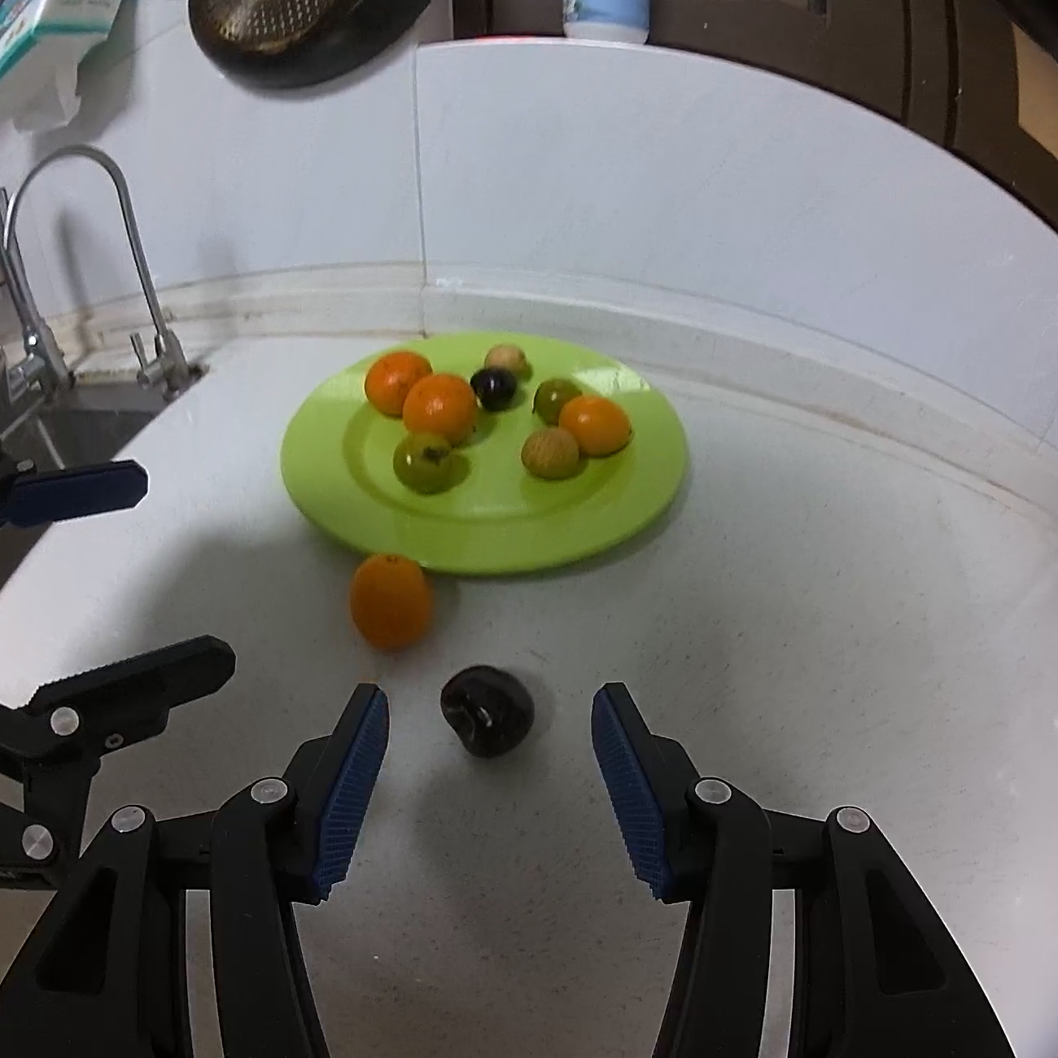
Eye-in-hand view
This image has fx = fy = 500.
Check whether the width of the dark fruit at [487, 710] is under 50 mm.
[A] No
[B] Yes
B

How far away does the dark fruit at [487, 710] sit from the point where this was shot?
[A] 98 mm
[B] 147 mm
B

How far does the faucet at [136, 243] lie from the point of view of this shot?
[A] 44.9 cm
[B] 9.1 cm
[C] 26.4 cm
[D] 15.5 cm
C

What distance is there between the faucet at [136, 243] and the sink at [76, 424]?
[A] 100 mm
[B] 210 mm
B

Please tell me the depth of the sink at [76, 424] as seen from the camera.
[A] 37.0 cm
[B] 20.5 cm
A

